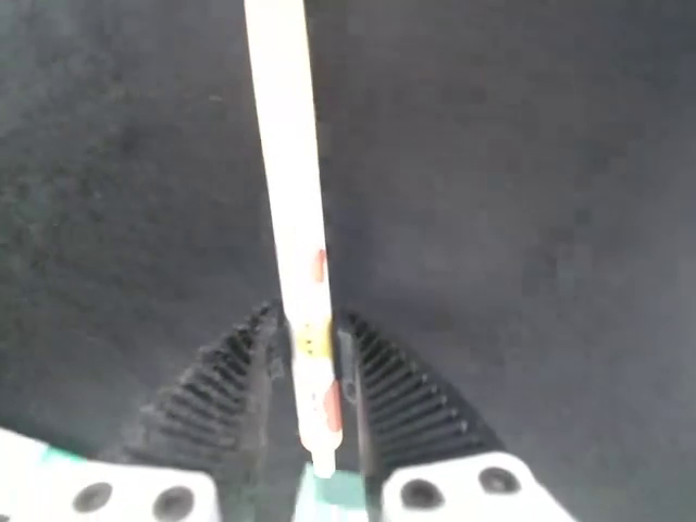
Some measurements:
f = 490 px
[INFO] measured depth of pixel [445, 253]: 13.8cm
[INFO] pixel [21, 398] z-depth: 15.4cm
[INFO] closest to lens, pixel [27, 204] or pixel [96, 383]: pixel [27, 204]
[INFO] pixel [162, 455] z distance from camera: 8.6cm
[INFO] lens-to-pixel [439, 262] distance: 13.9cm
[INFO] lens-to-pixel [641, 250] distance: 13.9cm
